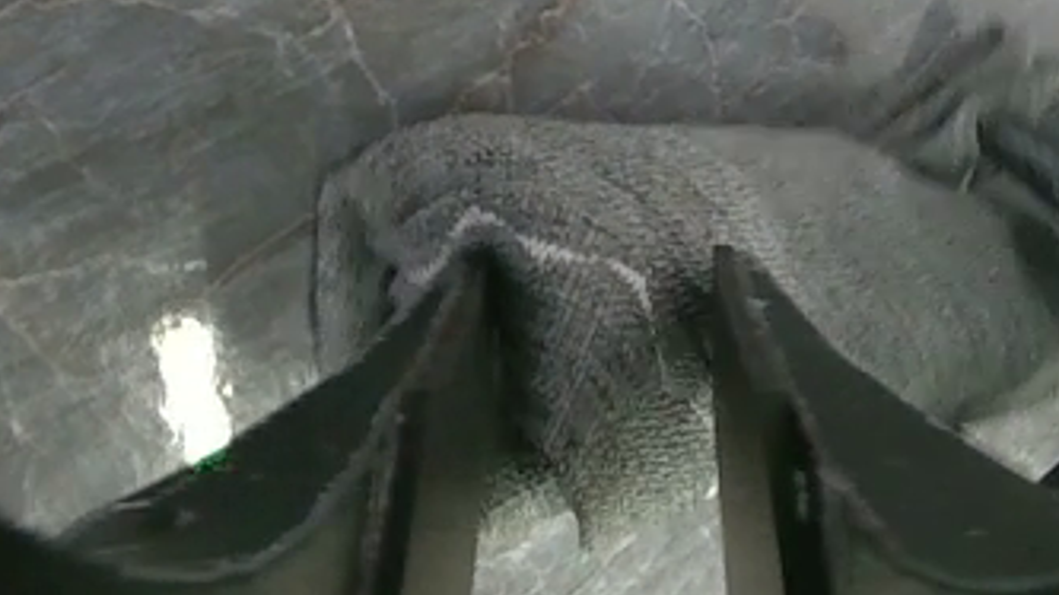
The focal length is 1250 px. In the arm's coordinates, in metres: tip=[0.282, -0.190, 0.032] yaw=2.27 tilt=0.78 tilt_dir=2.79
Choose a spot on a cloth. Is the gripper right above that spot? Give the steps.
Cloth: pixel (936, 278)
Where the gripper would land: (598, 279)
Error right in the image ≈ 0.071 m
Error up in the image ≈ -0.035 m
Image right, in the arm's axes = (cos(yaw), sin(yaw)) = (cos(2.27), sin(2.27)) = (-0.644, 0.765)
Image up, in the arm's axes = (-sin(yaw), cos(yaw)) = (-0.765, -0.644)
Move = error right * image right + error up * image up = 0.071 * (-0.644, 0.765) + (-0.035) * (-0.765, -0.644) = (-0.019, 0.077) m
Goal = tip + move = (0.282, -0.190) + (-0.019, 0.077) = (0.263, -0.113) m
Distance to move = sqrt((-0.019)^2 + 0.077^2) = 0.079 m
Lined up (within 0.02 m)? 0.079 >= 0.02, so no
